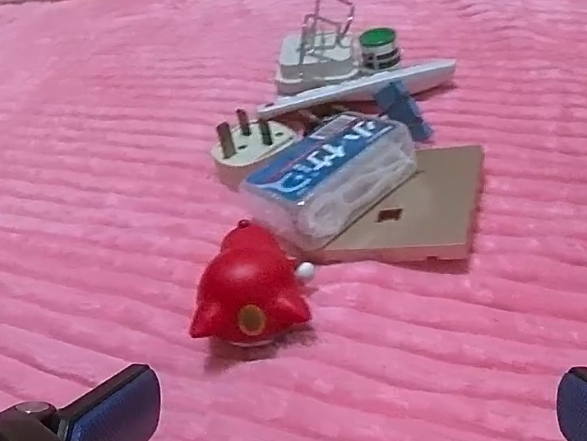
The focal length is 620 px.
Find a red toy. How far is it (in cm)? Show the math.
Pixel: (247, 295)
Edges: (201, 275), (301, 294)
Size in pixels = √((301 − 201)² + (294 − 275)²) = 102 px
Real size ≈ 4.5 cm
Depth = focal length × real size / size in pixels = 620 × 4.5 / 102 = 27.4 cm
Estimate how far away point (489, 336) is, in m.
0.260
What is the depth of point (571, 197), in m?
0.331
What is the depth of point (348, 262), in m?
0.304
